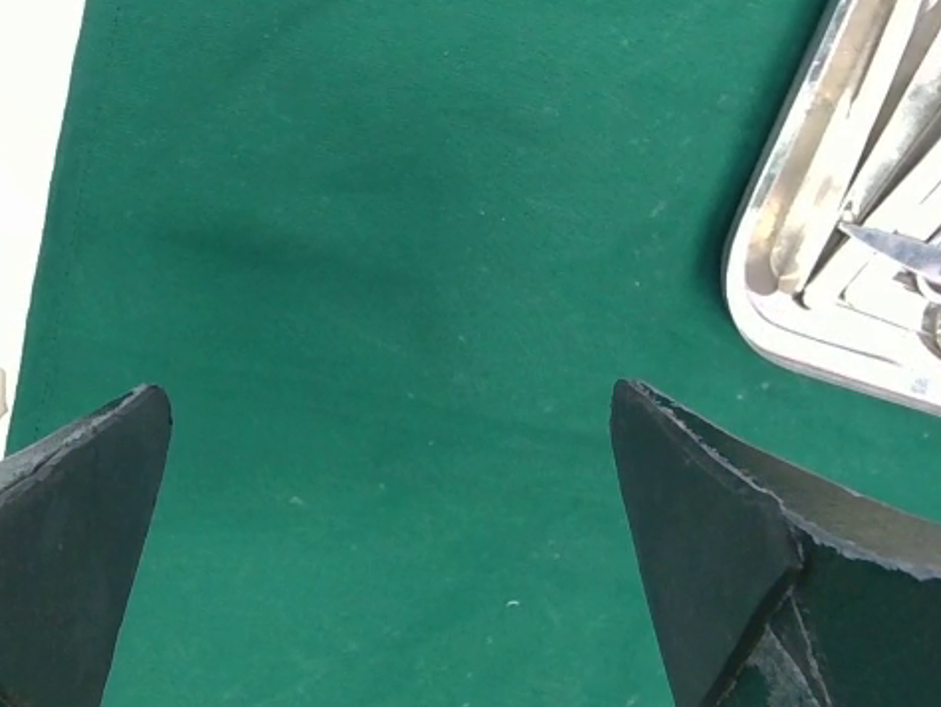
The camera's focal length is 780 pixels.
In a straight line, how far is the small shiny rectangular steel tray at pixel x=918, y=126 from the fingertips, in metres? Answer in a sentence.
Distance is 0.182 meters.
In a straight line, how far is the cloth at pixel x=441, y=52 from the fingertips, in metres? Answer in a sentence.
Distance is 0.096 meters.
